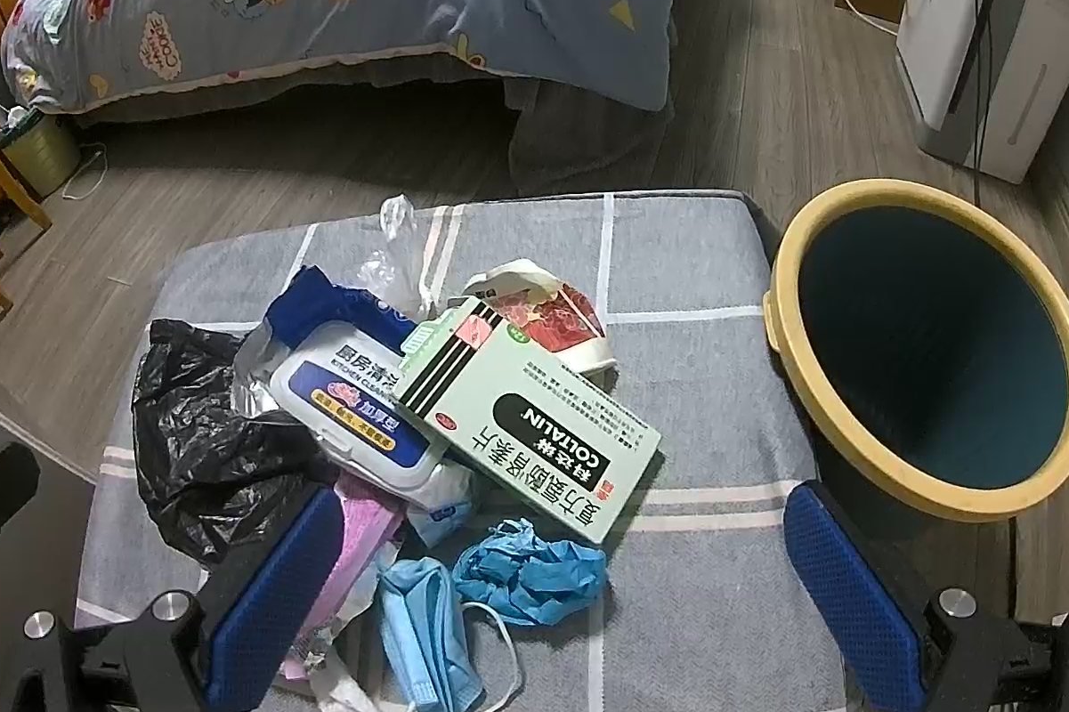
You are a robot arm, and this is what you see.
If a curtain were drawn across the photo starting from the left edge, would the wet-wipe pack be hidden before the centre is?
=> Yes.
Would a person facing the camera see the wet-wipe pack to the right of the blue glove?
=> Yes.
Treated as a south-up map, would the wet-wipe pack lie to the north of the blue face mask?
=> No.
